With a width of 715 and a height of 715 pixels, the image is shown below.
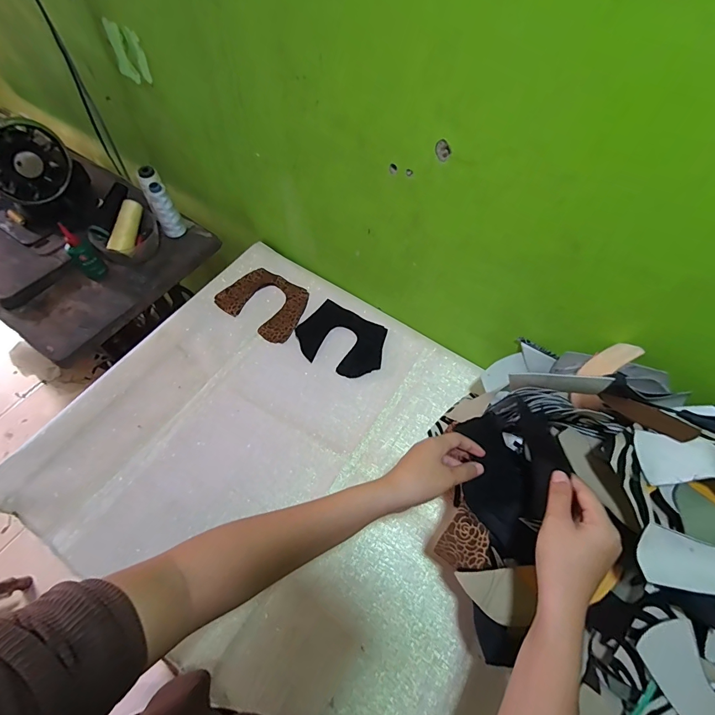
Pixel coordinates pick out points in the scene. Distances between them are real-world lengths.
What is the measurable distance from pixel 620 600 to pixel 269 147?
2.447ft

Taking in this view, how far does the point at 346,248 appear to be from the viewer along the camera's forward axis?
26.53 inches

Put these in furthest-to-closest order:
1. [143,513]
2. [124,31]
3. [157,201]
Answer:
1. [157,201]
2. [124,31]
3. [143,513]

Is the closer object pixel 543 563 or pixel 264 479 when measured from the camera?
pixel 543 563

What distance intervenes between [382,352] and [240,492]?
325 millimetres

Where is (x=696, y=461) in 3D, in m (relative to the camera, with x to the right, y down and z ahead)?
(0.327, 0.100, 0.370)

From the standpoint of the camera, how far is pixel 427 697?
1.504 ft

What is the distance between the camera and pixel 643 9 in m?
0.279

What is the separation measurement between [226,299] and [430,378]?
40.6 cm

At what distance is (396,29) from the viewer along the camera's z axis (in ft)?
1.255

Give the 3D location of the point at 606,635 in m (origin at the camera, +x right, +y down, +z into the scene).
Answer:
(0.254, 0.283, 0.391)

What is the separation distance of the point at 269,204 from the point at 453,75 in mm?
430

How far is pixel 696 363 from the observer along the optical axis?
44.3 cm

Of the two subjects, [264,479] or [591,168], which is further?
[264,479]

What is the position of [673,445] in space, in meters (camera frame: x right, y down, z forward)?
(0.315, 0.087, 0.382)

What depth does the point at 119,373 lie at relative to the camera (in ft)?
2.129

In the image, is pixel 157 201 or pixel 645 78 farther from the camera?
pixel 157 201

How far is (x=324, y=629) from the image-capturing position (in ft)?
1.604

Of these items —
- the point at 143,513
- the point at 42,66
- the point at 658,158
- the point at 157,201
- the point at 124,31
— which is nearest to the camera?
the point at 658,158

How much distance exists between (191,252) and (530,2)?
2.243 feet

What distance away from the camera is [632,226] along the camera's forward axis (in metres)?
0.382

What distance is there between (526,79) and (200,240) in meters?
0.679

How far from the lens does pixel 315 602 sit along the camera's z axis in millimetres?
504
